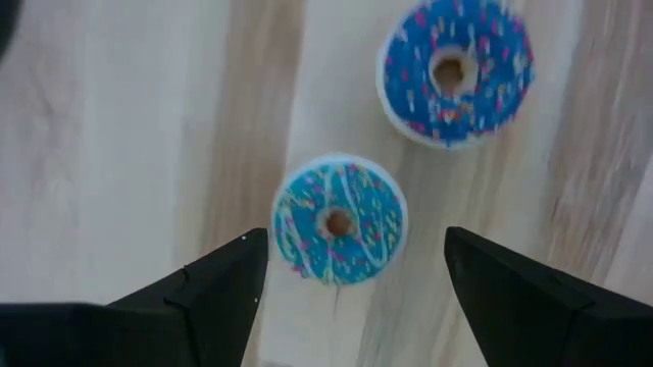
On a mirror-reversed display of this view, which side of the tiny dark-blue donut at <456, 69> would the tiny turquoise donut at <339, 220> show up on, right or left?
Answer: right
If the image were flipped vertically, which would be further left, the tiny dark-blue donut at <456, 69> or the tiny turquoise donut at <339, 220>?
Answer: the tiny turquoise donut
